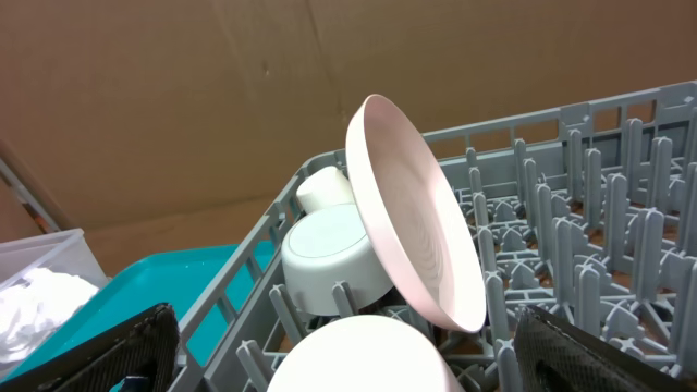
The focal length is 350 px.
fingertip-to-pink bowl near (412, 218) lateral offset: 0.05 m to the right
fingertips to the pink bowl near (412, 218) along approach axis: 0.19 m
